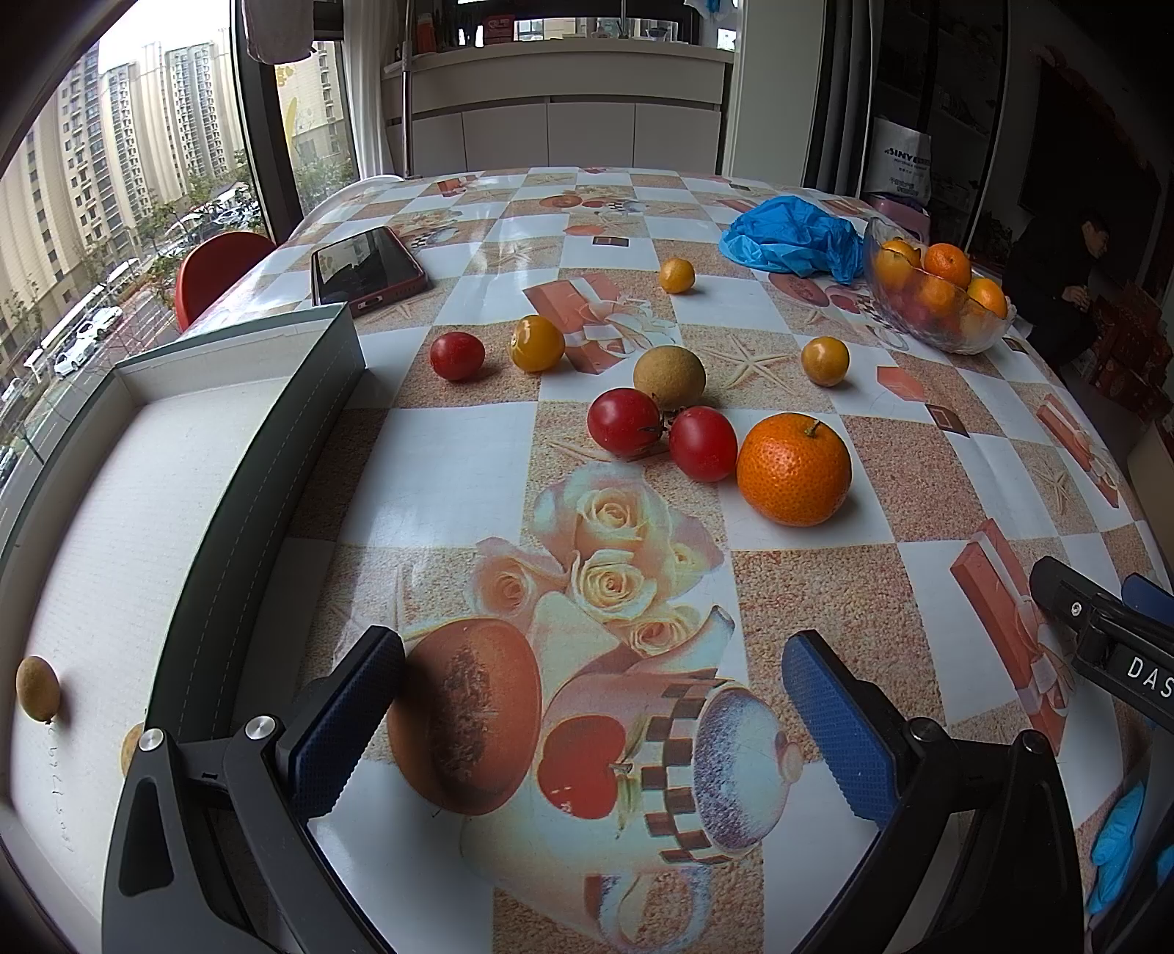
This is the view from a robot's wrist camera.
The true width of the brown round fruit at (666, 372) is 2.7 cm.
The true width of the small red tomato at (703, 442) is 2.3 cm.
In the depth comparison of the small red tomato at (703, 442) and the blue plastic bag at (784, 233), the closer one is the small red tomato.
